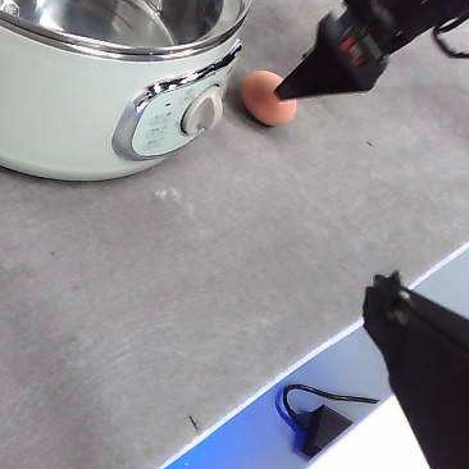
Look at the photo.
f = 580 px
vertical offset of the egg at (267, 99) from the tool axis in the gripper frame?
down by 44 millimeters
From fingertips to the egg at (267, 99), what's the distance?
417 millimeters
